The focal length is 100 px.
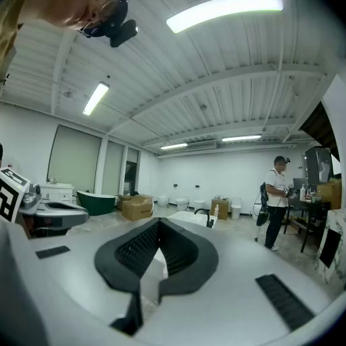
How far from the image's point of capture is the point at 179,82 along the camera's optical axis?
1471mm

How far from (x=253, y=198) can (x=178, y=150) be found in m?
3.837

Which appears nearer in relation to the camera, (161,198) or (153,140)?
(153,140)

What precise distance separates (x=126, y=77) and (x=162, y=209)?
4306 mm

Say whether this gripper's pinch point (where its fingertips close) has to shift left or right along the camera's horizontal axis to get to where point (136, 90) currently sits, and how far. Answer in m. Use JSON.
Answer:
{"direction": "left", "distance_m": 0.678}

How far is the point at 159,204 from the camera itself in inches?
185.00

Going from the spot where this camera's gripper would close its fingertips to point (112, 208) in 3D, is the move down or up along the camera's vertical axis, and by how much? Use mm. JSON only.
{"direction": "down", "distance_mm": 1147}

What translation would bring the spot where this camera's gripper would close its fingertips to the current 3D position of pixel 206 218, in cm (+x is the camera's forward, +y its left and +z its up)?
(171.0, -65.7, -79.1)

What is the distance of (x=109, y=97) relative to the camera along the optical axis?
167.5 cm

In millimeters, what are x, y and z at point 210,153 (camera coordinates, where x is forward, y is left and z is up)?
(4386, -1665, 839)

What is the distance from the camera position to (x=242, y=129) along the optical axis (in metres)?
2.449

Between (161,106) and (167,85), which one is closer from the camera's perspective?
(167,85)

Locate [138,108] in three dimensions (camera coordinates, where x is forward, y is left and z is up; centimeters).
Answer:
(211.6, 79.6, 156.8)

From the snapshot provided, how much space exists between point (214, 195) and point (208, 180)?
672mm

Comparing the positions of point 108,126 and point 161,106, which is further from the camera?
point 108,126

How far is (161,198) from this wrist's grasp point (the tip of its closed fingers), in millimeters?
4729

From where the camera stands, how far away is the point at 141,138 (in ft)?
13.050

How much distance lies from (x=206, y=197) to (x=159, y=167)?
294.0 cm

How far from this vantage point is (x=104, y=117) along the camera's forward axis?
7.698 ft

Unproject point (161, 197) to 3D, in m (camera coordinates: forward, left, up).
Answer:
(4.680, 0.542, -1.159)

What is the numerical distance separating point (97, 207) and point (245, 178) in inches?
202.04

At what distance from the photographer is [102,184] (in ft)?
10.572

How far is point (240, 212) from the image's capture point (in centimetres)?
349.7

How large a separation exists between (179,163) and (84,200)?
424.9 centimetres

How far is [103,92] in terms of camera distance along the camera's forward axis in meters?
1.179

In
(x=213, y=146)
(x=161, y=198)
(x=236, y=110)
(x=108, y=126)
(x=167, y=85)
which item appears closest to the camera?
(x=167, y=85)

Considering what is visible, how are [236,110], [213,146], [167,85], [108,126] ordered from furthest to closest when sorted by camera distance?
[213,146] → [108,126] → [236,110] → [167,85]
